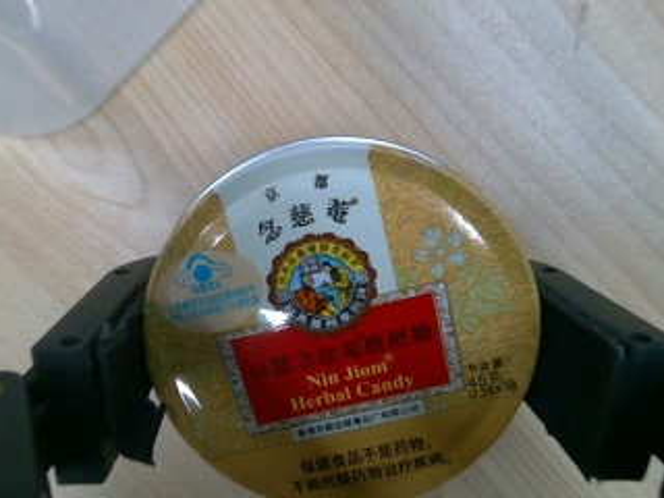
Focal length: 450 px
Of the point at 584,148 and the point at 123,266, the one in front from the camera's view is the point at 123,266.
From where the picture was taken, the point at 472,347 is about 7.1 cm away.
In the real scene, the point at 573,250 and the point at 472,347 are separated by 6.0 cm, point to point.
The depth at the point at 430,260 is 6.7 cm.
By my estimate, the point at 422,50 is 10.4 cm from the camera.
In the comparison between the point at 573,250 and the point at 283,229, the closer to the camera is the point at 283,229.
